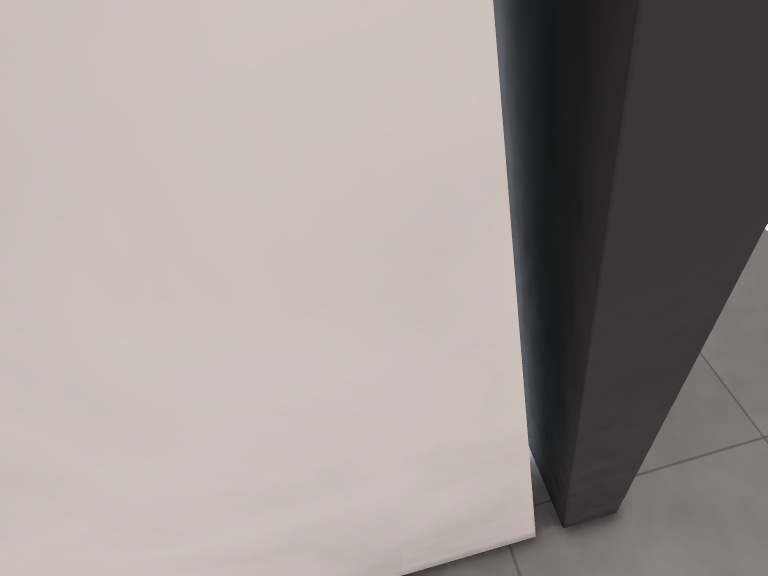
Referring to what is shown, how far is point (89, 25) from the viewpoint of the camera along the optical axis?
0.438 feet

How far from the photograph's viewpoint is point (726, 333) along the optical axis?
990 millimetres

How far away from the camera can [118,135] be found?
0.158m

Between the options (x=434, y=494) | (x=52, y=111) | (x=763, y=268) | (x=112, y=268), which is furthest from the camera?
(x=763, y=268)

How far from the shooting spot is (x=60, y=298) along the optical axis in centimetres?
20.7

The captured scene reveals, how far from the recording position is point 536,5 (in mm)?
241

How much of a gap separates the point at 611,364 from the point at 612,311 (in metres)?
0.082

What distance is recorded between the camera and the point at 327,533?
1.867 ft

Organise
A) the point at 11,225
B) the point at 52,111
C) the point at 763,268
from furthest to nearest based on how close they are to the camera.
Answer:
the point at 763,268, the point at 11,225, the point at 52,111

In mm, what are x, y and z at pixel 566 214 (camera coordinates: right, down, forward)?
(115, -46, 300)

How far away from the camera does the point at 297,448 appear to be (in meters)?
0.372

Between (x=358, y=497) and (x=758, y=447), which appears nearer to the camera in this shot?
(x=358, y=497)

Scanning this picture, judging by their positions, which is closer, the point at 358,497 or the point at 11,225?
the point at 11,225

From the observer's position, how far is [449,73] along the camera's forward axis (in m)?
0.166

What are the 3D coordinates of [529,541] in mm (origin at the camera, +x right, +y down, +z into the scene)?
(265, 461, 863)

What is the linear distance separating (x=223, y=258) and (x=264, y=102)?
7.6 cm

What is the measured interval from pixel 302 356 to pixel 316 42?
0.578ft

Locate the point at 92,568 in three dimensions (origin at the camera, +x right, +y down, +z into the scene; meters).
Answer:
(-0.300, 0.289, 0.488)

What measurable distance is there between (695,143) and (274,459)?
1.136ft

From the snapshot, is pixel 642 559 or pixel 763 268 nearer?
pixel 642 559

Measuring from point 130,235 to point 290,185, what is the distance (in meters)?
0.067

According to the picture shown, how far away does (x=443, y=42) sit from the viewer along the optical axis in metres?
0.157

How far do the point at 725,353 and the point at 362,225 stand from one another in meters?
1.046
